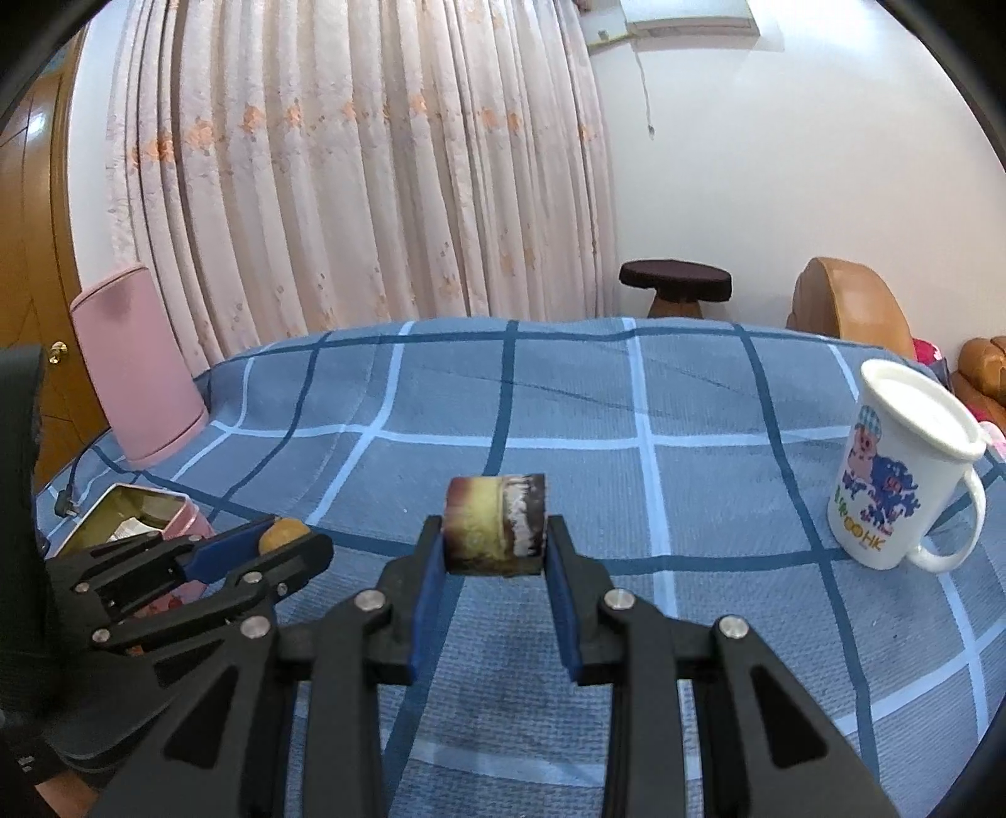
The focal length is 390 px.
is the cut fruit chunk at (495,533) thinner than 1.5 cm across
no
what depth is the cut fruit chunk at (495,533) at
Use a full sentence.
The cut fruit chunk at (495,533) appears at a camera distance of 10 cm.
